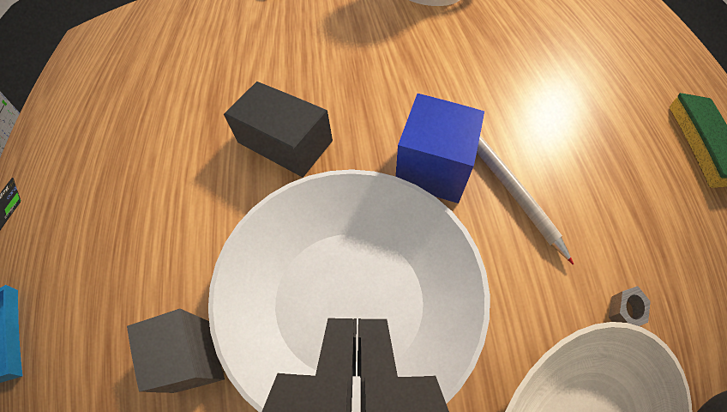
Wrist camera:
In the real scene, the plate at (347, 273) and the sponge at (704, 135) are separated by 35 cm, point to point.
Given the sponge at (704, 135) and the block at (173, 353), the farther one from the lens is the sponge.
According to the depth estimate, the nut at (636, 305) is 19 cm from the camera.
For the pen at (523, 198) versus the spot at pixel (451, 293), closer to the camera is the spot at pixel (451, 293).
